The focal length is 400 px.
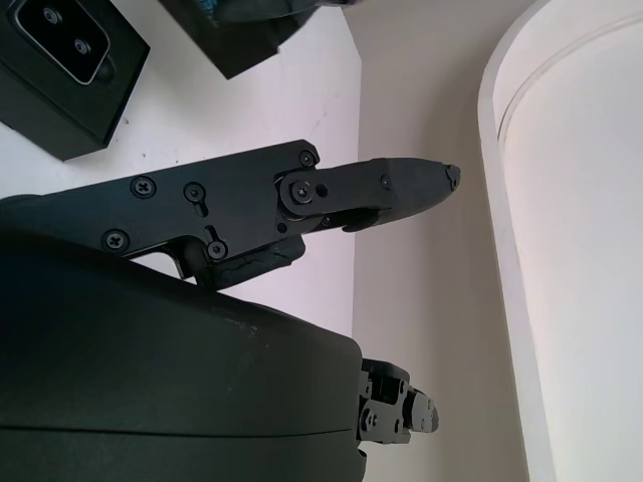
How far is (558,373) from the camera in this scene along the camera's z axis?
0.71 metres

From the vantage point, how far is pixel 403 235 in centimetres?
83.7

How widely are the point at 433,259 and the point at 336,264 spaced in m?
0.22

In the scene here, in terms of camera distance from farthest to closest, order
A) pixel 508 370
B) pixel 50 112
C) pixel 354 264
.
pixel 354 264, pixel 508 370, pixel 50 112

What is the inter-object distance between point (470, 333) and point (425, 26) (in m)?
0.78

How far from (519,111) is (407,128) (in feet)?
0.90

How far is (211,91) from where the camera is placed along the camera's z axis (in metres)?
0.38

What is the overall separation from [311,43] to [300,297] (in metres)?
0.42

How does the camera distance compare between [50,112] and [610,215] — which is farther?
[610,215]

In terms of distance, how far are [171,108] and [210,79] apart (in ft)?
0.23

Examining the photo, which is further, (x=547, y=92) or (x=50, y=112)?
(x=547, y=92)

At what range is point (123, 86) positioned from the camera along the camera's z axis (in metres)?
0.23

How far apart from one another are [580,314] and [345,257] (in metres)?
0.45

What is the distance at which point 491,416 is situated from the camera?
67.3 centimetres

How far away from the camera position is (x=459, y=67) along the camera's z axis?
0.95 meters

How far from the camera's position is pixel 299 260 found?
1.817 feet

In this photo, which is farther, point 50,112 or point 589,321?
point 589,321

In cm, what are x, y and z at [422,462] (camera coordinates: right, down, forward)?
(16.6, 39.5, 70.2)

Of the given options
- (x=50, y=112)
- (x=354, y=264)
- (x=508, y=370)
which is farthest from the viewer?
(x=354, y=264)

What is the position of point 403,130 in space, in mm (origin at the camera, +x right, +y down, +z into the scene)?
(174, -266, 935)

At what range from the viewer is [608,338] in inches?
27.54

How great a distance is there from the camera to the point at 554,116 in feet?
2.97

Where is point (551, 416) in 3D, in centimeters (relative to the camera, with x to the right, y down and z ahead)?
(38.9, 30.6, 68.7)
